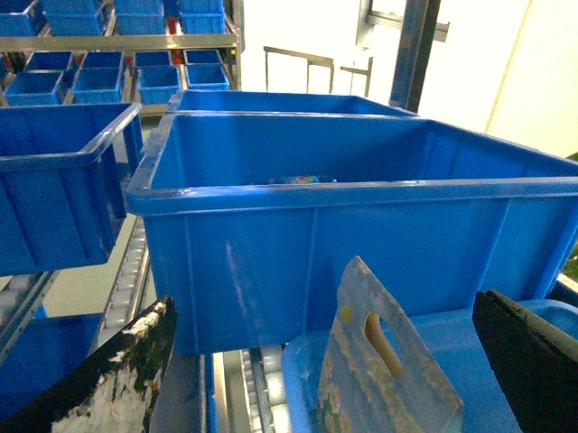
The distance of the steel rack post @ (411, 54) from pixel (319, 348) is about 67.1 centimeters.
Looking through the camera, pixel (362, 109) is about 88.8 centimeters away.
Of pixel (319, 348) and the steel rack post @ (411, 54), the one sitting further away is the steel rack post @ (411, 54).
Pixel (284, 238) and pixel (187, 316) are 10.8 centimeters apart.
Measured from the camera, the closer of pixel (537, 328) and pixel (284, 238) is pixel (537, 328).
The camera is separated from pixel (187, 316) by 30.9 centimeters.
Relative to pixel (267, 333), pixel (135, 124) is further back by 43.3 centimeters.
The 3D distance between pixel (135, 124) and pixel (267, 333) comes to 62.7 centimeters.
